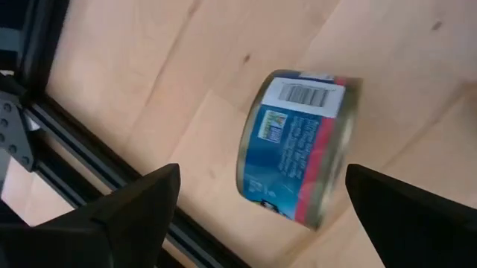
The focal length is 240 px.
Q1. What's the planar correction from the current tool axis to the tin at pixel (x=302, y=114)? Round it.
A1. 2 cm right, then 3 cm up

